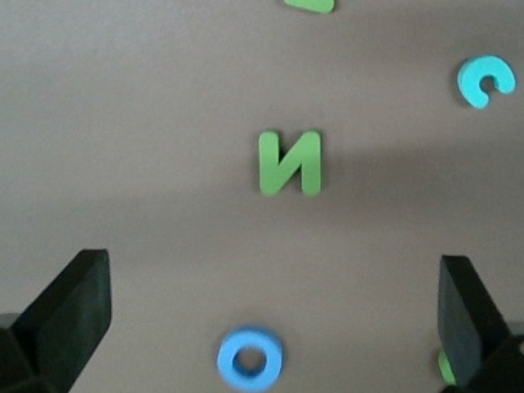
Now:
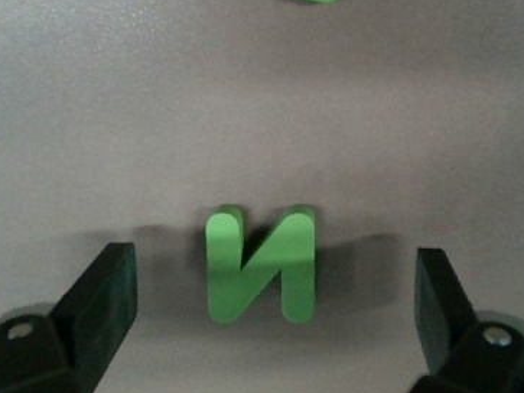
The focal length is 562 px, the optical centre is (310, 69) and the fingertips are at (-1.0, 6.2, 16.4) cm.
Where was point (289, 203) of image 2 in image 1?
[306, 127]
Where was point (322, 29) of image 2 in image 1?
[324, 27]
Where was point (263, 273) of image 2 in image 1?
[291, 167]
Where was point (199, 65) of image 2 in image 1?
[254, 49]
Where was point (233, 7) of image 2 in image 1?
[274, 16]
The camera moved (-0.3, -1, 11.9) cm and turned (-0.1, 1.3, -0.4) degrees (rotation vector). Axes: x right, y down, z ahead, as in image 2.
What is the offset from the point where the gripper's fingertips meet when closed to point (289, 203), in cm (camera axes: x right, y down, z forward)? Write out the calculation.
Match in image 1: (306, 127)
Lens distortion: small
With the camera's turn undone = (306, 127) rotated by (0.1, -1.3, 0.4) degrees = (293, 126)
Disparity in y = 126 - 203 = -77 px
Pixels from centre = 126 - 69 = 57 px
Depth = (focal length * move down - pixels from centre * move ahead) / disparity = (562 * (-1) - 57 * 11.9) / (-77) = (-562 - 678.3) / (-77) = -1240.3 / (-77) = 16.1 cm
Right of the camera = (x - centre x) * depth / focal length = (289 - 310) * 16.1 / 562 = -0.6 cm
Down from the camera = (y - centre y) * depth / focal length = (203 - 69) * 16.1 / 562 = 3.8 cm
From the fingertips = (right, down, depth) - fingertips = (-0.6, 3.8, 16.1) - (-1.0, 6.2, 16.4) = (0.4, -2.4, -0.3) cm
If I closed now, would that point be between the fingertips? no
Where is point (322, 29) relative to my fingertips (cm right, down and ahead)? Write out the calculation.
Match in image 1: (324, 27)
Lens distortion: small, but the point shifts too little to triangulate reliably
Depth: about 15.3 cm
Right of the camera = (x - centre x) * depth / focal length = (322 - 310) * 15.3 / 562 = 0.3 cm
Down from the camera = (y - centre y) * depth / focal length = (29 - 69) * 15.3 / 562 = -1.1 cm
From the fingertips = (right, down, depth) - fingertips = (0.3, -1.1, 15.3) - (-1.0, 6.2, 16.4) = (1.3, -7.3, -1.1) cm
If I closed now, would that point be between the fingertips? no
